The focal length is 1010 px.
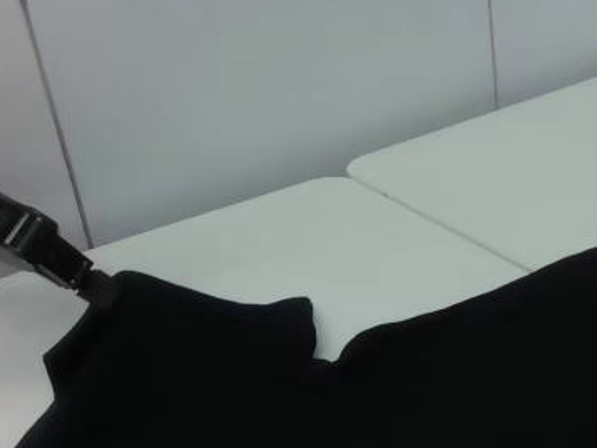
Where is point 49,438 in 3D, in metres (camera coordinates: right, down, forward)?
(-0.127, 0.110, 0.528)

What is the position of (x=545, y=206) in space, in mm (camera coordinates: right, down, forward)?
(172, -12, 700)

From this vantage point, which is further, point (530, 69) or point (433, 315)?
point (530, 69)

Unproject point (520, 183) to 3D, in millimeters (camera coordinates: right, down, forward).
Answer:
(164, -30, 743)

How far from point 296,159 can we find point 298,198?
0.067m

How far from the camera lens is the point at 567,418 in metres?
0.474

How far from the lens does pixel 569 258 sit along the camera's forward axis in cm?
62.0

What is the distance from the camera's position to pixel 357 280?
64.9 centimetres

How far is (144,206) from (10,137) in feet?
0.379

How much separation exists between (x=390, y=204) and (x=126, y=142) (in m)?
0.208

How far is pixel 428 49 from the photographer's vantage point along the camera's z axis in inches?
33.88

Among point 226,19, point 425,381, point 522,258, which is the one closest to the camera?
point 425,381

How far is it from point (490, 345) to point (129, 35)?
37.0cm

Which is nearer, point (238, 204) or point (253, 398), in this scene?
point (253, 398)

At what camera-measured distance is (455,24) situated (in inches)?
33.96

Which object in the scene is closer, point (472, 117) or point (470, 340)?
point (470, 340)

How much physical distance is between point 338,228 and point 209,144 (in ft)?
0.475

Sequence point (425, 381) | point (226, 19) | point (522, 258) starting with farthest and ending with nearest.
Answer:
point (226, 19) → point (522, 258) → point (425, 381)

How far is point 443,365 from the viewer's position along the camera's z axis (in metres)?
0.532

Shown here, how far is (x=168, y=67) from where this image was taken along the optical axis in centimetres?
77.2

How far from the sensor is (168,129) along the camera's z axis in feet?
2.590

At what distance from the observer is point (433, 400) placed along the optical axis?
50.5 centimetres

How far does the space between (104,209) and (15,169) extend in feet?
0.244
